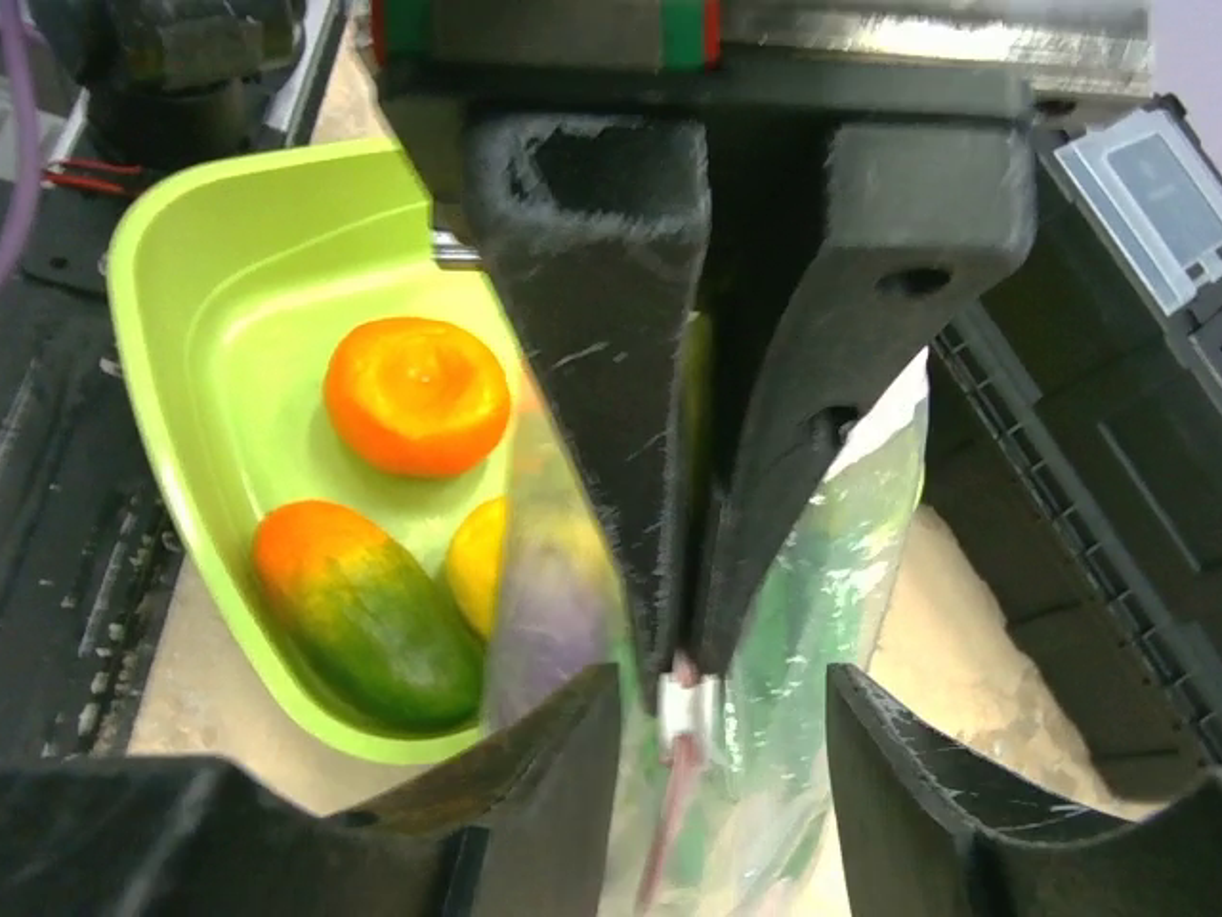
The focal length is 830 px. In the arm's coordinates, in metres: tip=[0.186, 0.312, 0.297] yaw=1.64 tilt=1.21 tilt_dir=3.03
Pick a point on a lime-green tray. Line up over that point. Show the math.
Lime-green tray: at (272, 249)
Going straight down, the gripper lands at: (719, 673)
Gap right in the picture ≈ -0.121 m
Gap up in the picture ≈ 0.240 m
Picture right, in the arm's axes = (cos(yaw), sin(yaw)) = (cos(1.64), sin(1.64)) = (-0.069, 0.998)
Picture up, in the arm's axes = (-sin(yaw), cos(yaw)) = (-0.998, -0.069)
Move = gap right · picture right + gap up · picture up = -0.121 · (-0.069, 0.998) + 0.240 · (-0.998, -0.069) = (-0.231, -0.137) m
Target = tip + move = (0.186, 0.312) + (-0.231, -0.137) = (-0.045, 0.175) m
Distance to move = √((-0.231)² + (-0.137)²) = 0.269 m
Already lined up (within 0.02 m)? 0.269 ≥ 0.02, so no
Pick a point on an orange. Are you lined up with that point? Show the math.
Orange: at (419, 396)
Going straight down, the gripper lands at: (719, 673)
Gap right in the picture ≈ -0.043 m
Gap up in the picture ≈ 0.162 m
Picture right, in the arm's axes = (cos(yaw), sin(yaw)) = (cos(1.64), sin(1.64)) = (-0.069, 0.998)
Picture up, in the arm's axes = (-sin(yaw), cos(yaw)) = (-0.998, -0.069)
Move = gap right · picture right + gap up · picture up = -0.043 · (-0.069, 0.998) + 0.162 · (-0.998, -0.069) = (-0.159, -0.054) m
Target = tip + move = (0.186, 0.312) + (-0.159, -0.054) = (0.027, 0.258) m
Distance to move = √((-0.159)² + (-0.054)²) = 0.168 m
Lined up (within 0.02 m)? 0.168 ≥ 0.02, so no
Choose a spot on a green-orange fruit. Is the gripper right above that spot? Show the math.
Green-orange fruit: at (379, 640)
Going straight down, the gripper lands at: (719, 673)
Gap right in the picture ≈ -0.043 m
Gap up in the picture ≈ 0.048 m
Picture right, in the arm's axes = (cos(yaw), sin(yaw)) = (cos(1.64), sin(1.64)) = (-0.069, 0.998)
Picture up, in the arm's axes = (-sin(yaw), cos(yaw)) = (-0.998, -0.069)
Move = gap right · picture right + gap up · picture up = -0.043 · (-0.069, 0.998) + 0.048 · (-0.998, -0.069) = (-0.045, -0.046) m
Target = tip + move = (0.186, 0.312) + (-0.045, -0.046) = (0.141, 0.266) m
Distance to move = √((-0.045)² + (-0.046)²) = 0.064 m
Lined up (within 0.02 m)? 0.064 ≥ 0.02, so no
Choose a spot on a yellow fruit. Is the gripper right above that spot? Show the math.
Yellow fruit: at (480, 535)
Going straight down, the gripper lands at: (719, 673)
Gap right in the picture ≈ -0.007 m
Gap up in the picture ≈ 0.102 m
Picture right, in the arm's axes = (cos(yaw), sin(yaw)) = (cos(1.64), sin(1.64)) = (-0.069, 0.998)
Picture up, in the arm's axes = (-sin(yaw), cos(yaw)) = (-0.998, -0.069)
Move = gap right · picture right + gap up · picture up = -0.007 · (-0.069, 0.998) + 0.102 · (-0.998, -0.069) = (-0.101, -0.014) m
Target = tip + move = (0.186, 0.312) + (-0.101, -0.014) = (0.085, 0.298) m
Distance to move = √((-0.101)² + (-0.014)²) = 0.102 m
Lined up (within 0.02 m)? 0.102 ≥ 0.02, so no
